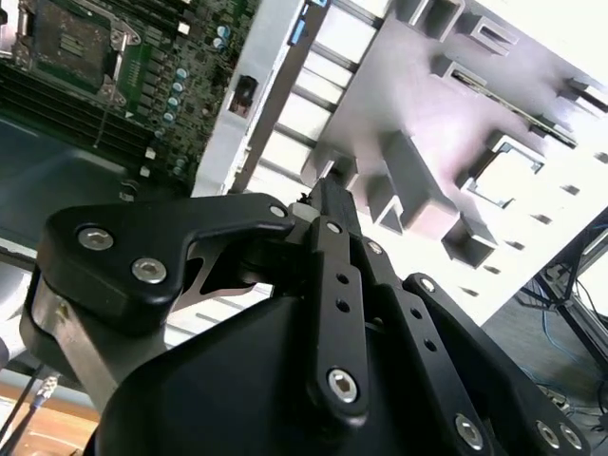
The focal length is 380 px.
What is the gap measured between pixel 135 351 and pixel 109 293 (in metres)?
0.012

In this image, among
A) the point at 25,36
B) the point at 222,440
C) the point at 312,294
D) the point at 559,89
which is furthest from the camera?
the point at 559,89

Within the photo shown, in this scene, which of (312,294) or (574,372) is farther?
(574,372)

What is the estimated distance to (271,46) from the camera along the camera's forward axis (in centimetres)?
17.1

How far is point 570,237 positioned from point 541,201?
2.48 inches

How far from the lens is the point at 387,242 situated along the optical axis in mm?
428

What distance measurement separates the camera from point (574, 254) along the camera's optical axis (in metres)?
1.174

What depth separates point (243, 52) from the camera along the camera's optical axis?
173 millimetres

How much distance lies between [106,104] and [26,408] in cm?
44.7

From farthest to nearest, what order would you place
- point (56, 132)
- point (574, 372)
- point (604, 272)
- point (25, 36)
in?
point (574, 372), point (604, 272), point (56, 132), point (25, 36)

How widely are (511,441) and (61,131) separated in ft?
1.336

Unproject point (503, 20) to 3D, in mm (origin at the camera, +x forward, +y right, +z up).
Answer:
(301, 163, 166)

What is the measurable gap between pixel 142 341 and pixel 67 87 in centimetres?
34.5

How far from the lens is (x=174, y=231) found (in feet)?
0.281

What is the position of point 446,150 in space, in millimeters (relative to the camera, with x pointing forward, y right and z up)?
(362, 139, 73)

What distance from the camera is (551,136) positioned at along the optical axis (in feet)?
1.073

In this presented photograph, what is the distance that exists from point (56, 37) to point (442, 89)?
330mm

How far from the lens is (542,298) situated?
1140 mm

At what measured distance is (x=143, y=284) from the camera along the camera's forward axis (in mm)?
69

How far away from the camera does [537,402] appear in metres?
0.084

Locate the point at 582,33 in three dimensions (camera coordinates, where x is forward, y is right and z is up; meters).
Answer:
(0.307, 0.231, 0.159)

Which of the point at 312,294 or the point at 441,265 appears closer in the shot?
the point at 312,294

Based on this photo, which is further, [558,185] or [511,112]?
[558,185]
